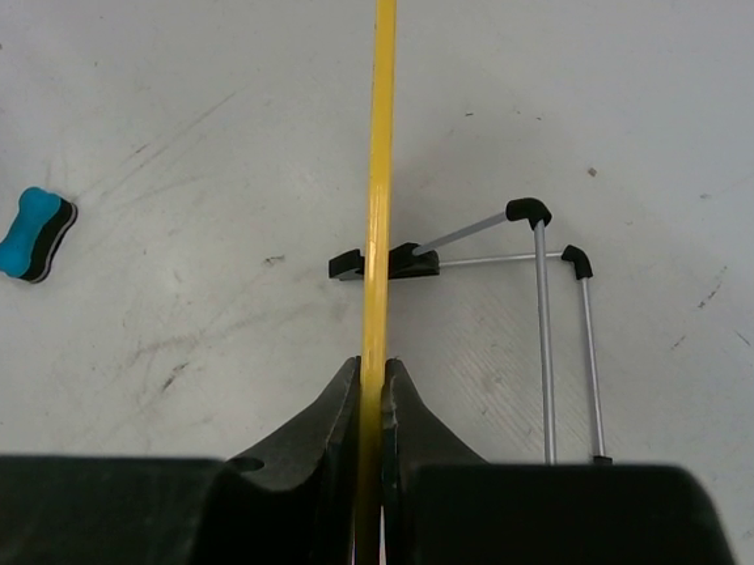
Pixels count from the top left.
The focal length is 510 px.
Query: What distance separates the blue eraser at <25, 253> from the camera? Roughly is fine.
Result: 15 in.
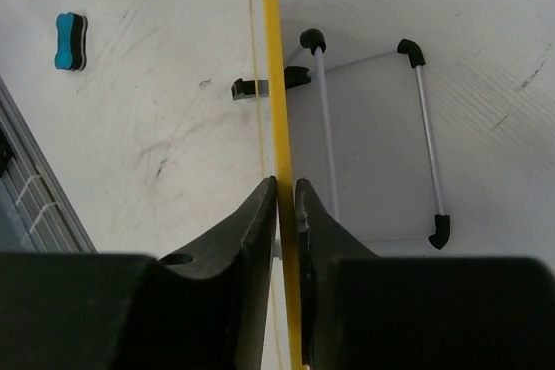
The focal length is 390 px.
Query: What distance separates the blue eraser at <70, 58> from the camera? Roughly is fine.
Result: 19 in.
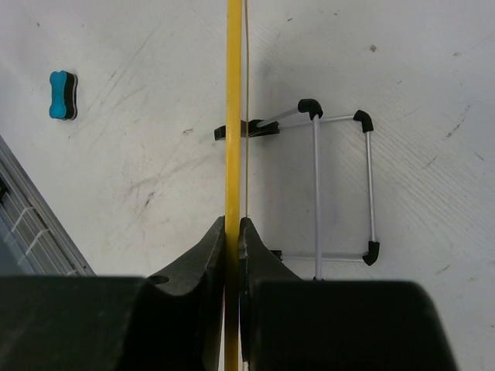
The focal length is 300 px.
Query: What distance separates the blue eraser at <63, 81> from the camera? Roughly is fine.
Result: 18 in.
